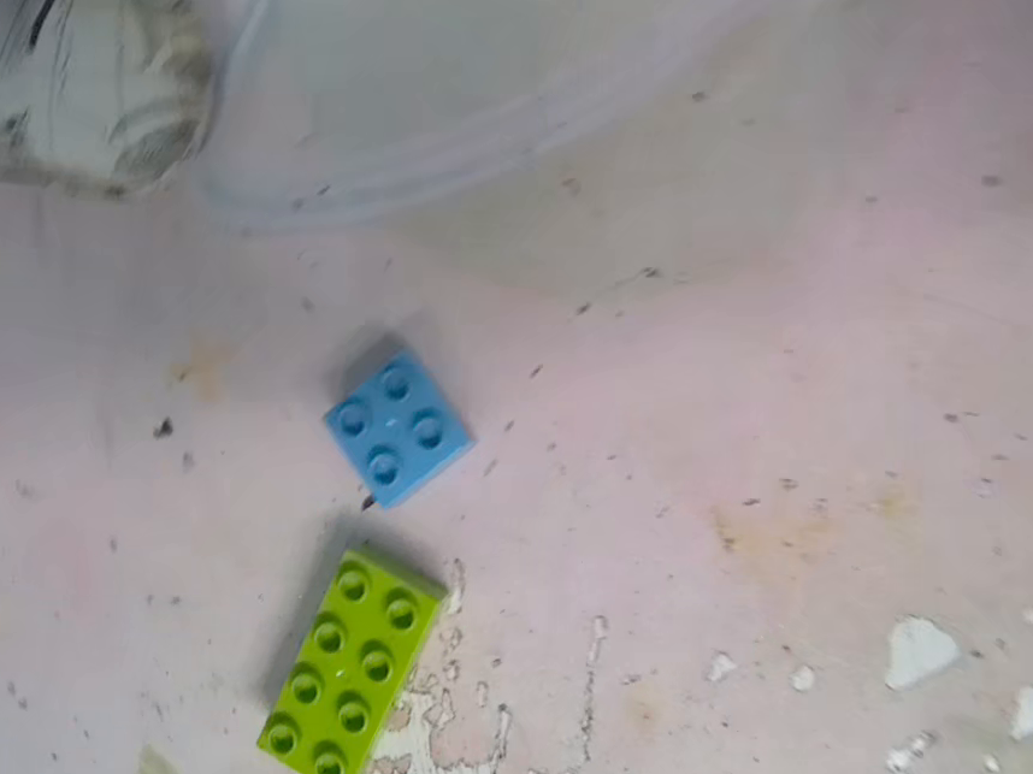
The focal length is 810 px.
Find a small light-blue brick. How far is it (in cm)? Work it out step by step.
Position in the image: (400, 427)
Edge pixels: (362, 385), (431, 476)
Span in the image = sqrt((431 - 362)**2 + (476 - 385)**2) = 114 px
Physical span ~ 3.3 cm
Depth = focal length * physical span / span in the image = 810 * 3.3 / 114 = 23.4 cm
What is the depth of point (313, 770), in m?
0.245
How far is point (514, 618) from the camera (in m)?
0.257
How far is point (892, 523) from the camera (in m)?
0.238
